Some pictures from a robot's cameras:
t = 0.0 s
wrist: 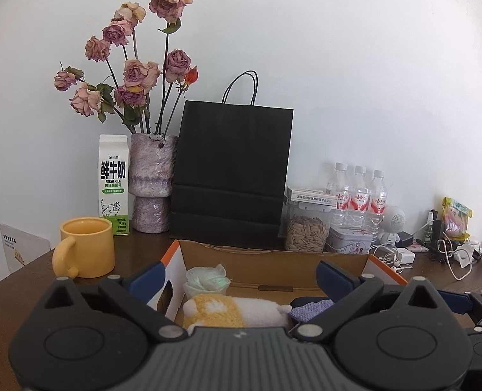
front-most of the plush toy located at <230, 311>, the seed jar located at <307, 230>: the plush toy
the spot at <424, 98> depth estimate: 58.4 cm
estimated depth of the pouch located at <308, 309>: 24.7 cm
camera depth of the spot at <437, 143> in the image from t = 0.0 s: 60.4 cm
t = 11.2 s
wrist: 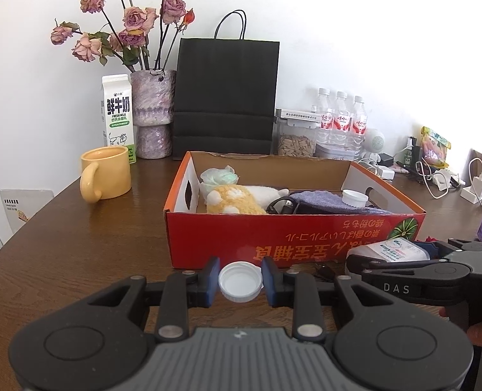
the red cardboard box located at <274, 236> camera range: 23.1 cm
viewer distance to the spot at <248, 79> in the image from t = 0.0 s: 59.2 cm
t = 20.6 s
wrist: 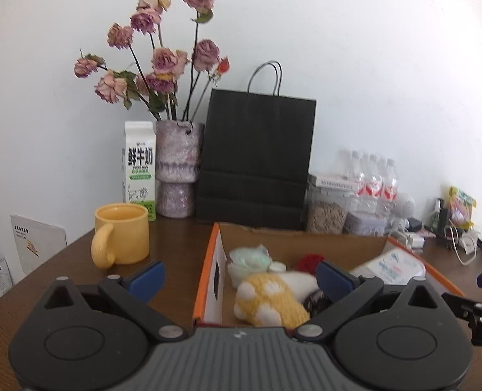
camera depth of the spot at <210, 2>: 32.2 cm
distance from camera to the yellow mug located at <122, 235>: 32.6 cm
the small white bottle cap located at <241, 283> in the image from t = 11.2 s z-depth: 12.5 cm
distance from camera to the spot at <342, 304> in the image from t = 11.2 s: 7.6 cm
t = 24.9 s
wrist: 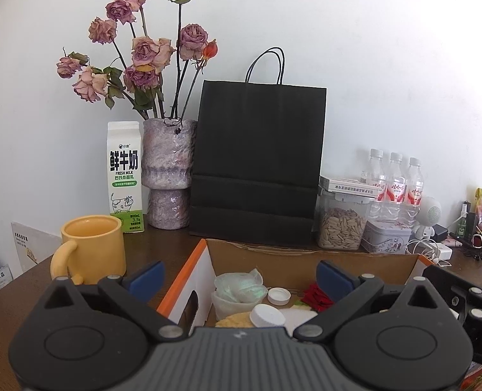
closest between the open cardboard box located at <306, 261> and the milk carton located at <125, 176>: the open cardboard box
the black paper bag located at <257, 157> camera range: 46.0 cm
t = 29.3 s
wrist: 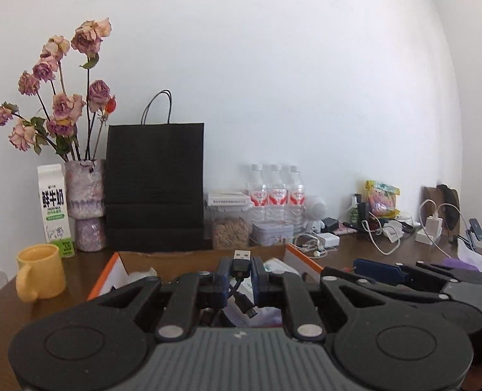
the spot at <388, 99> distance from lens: 83.7 cm
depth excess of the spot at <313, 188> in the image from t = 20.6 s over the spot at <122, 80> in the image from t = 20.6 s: 12.6 cm
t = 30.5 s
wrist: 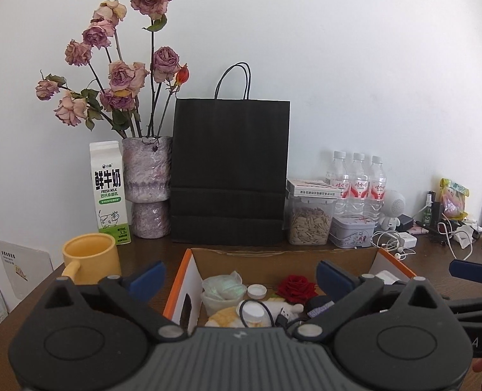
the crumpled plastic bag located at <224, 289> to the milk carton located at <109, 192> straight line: 34.0 cm
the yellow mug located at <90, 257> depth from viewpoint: 28.2 cm
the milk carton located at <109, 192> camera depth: 45.6 cm
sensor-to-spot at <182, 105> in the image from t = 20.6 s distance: 59.2 cm
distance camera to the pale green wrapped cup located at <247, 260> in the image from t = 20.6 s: 31.0 cm
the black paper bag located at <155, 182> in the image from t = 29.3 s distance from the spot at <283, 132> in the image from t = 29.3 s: 42.4 cm
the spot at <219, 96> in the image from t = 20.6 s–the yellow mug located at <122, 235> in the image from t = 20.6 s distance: 37.9 cm
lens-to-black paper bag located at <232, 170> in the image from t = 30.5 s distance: 51.1 cm
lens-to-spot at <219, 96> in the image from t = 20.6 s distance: 52.7 cm
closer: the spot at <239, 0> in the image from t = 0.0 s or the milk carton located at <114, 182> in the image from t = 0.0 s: the milk carton located at <114, 182> in the image from t = 0.0 s
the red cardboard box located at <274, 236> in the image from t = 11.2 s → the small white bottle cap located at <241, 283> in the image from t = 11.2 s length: 11.1 cm
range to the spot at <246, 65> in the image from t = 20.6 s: 60.0 cm
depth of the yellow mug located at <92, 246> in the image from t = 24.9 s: 25.6 cm
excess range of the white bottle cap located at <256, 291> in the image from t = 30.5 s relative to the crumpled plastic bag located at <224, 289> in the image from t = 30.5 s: 6.4 cm
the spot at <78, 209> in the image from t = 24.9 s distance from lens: 64.8 cm
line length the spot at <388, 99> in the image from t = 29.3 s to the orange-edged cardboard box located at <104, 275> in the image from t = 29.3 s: 114.2 cm
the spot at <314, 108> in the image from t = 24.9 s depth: 42.4 cm
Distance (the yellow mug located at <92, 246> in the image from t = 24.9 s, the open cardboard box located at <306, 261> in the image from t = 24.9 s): 27.7 cm
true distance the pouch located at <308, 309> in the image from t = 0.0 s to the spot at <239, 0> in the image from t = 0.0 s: 81.2 cm
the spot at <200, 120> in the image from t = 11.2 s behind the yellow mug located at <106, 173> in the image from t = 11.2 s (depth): 21.6 cm
